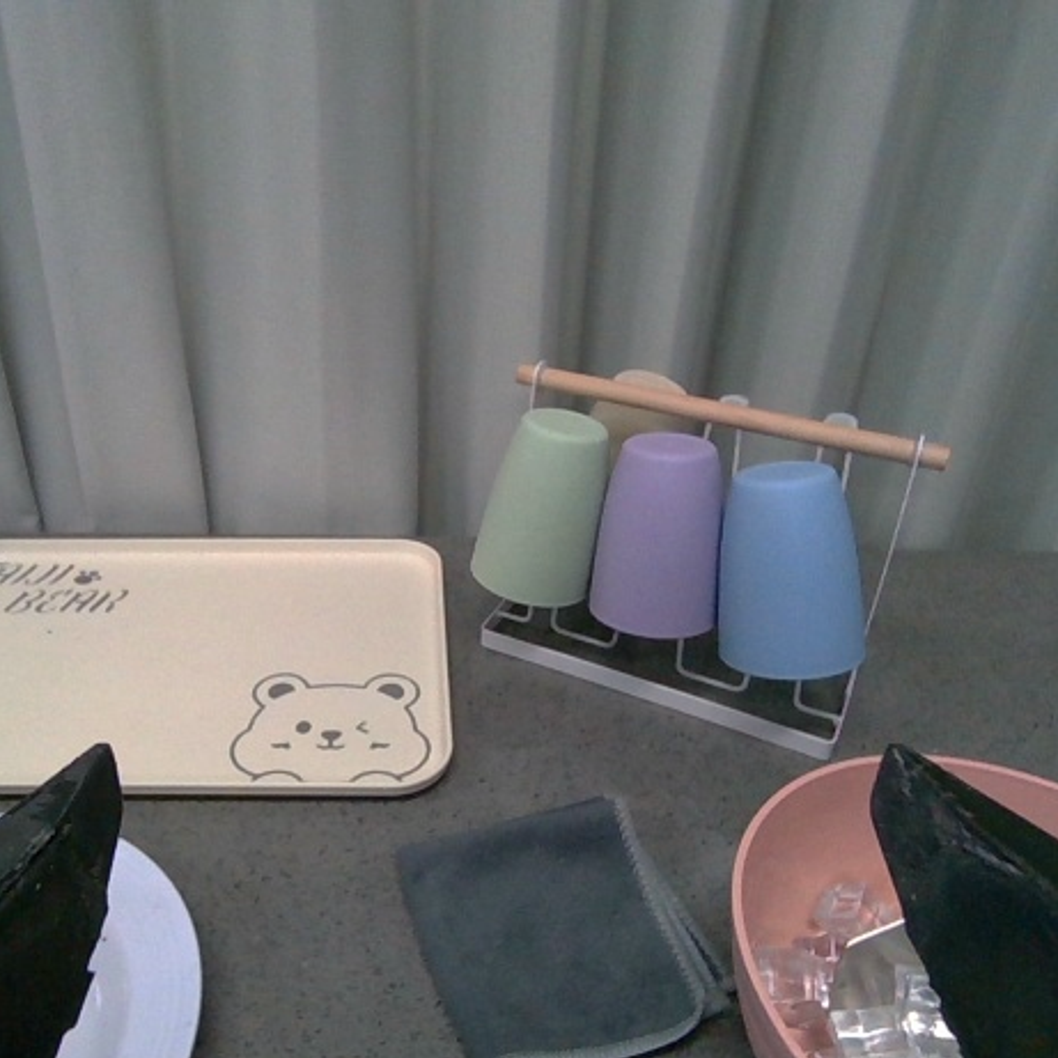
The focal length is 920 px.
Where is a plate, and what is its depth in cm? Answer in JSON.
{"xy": [129, 1045], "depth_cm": 35.9}
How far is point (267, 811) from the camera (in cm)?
50.2
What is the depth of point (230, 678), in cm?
60.5
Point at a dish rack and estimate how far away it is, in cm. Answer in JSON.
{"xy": [680, 675], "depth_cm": 59.2}
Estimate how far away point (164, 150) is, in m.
0.632
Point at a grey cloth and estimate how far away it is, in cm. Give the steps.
Position in the image: (568, 958)
Edges: (433, 973), (682, 910)
Span in pixels = √((682 - 433)² + (973 - 910)²) = 257 px
Physical span ≈ 12.1 cm
Distance from the camera = focal length · physical span / span in pixels = 920 · 12.1 / 257 = 43.3 cm
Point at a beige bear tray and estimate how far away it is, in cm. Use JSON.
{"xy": [242, 666], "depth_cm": 61.5}
